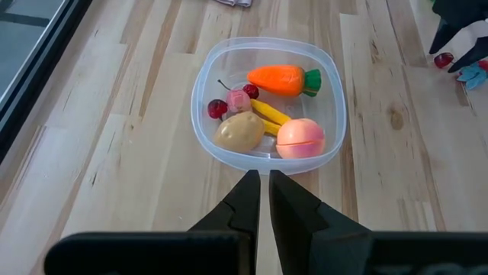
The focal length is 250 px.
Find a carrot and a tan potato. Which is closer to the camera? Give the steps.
Carrot: pixel (284, 79), depth ≈ 30.3 cm
Tan potato: pixel (239, 134), depth ≈ 27.1 cm
Depths: 27.1 < 30.3
Closer: tan potato
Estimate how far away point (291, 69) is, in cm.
30.4
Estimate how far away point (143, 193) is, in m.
0.274
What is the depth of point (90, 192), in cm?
27.1
